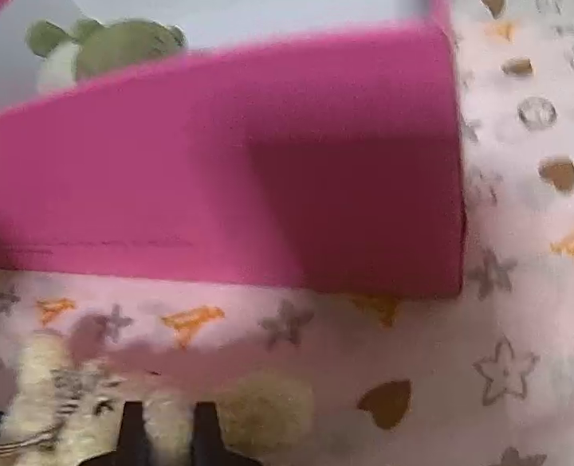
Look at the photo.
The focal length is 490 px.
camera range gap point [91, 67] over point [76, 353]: 51 millimetres.
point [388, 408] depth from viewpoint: 147 millimetres.
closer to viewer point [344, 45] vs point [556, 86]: Point [344, 45].
